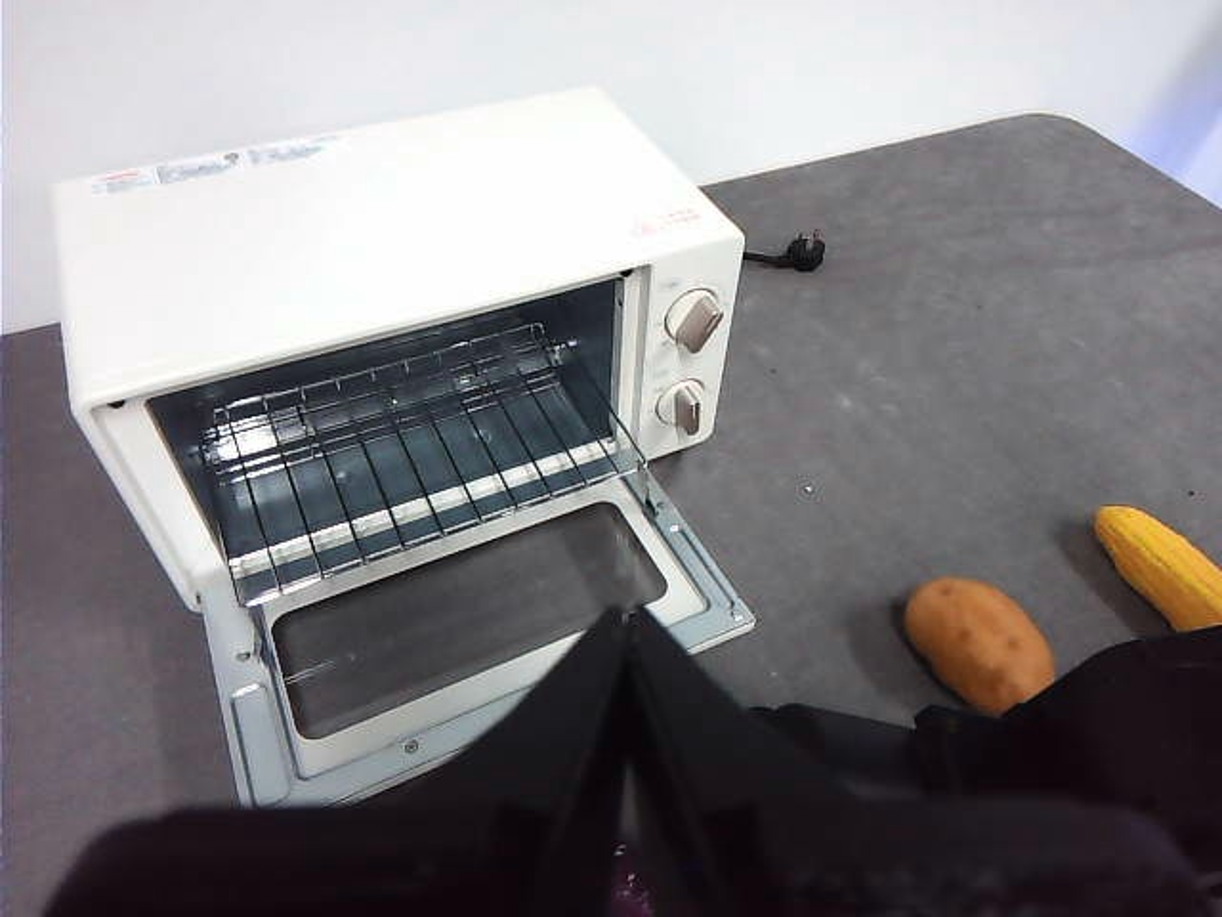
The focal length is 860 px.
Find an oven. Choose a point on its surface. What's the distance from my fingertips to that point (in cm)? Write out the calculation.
Where the fingertips would meet: pixel (632, 668), depth: about 12.3 cm
Oven: pixel (384, 193), depth: about 52.1 cm
Forward = object depth - fingertip depth = 52.1 - 12.3 = 39.8 cm
Right of the fingertips: about -14.5 cm
Down from the fingertips: about -18.9 cm
Total distance = sqrt(forward^2 + right^2 + down^2) = sqrt(39.8^2 + (-14.5)^2 + (-18.9)^2) = 46.4 cm
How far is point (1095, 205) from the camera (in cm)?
93.6
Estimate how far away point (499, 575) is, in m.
0.584
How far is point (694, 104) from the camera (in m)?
0.875
